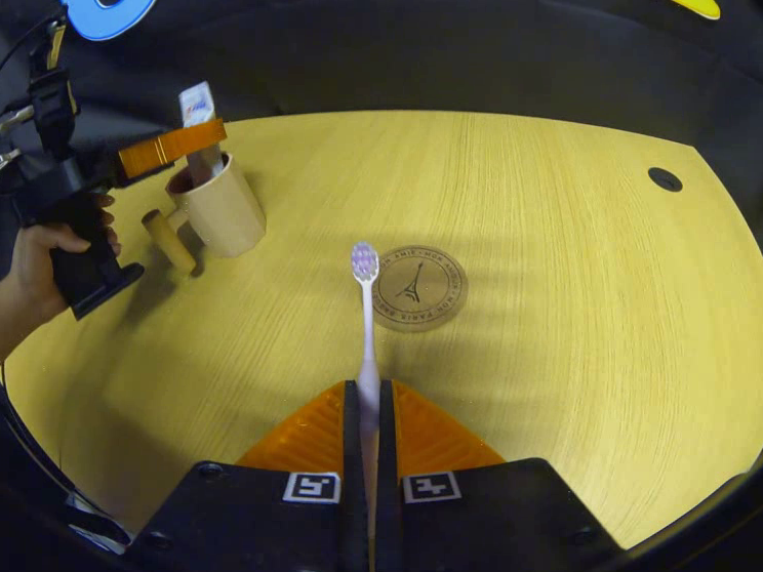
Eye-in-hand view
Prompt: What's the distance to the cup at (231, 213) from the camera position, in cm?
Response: 31.0 centimetres

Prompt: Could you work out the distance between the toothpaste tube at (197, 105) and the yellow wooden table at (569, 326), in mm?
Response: 400 millimetres

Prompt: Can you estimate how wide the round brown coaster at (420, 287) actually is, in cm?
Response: 7.7 centimetres

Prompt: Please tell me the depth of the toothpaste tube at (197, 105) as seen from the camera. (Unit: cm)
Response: 27.2 centimetres

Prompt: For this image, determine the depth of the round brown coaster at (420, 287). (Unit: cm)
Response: 26.7 centimetres

